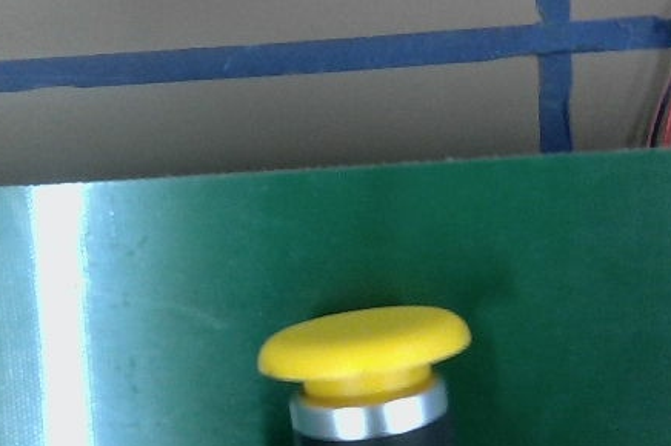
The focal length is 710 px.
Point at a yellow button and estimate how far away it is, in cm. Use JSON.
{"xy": [370, 356], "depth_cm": 13.1}
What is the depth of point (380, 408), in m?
0.13
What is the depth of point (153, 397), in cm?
16.0
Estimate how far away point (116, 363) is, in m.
0.16
